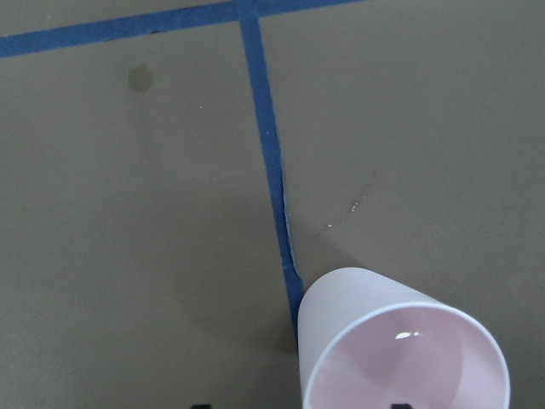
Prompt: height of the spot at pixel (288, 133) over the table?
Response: 0.000 m

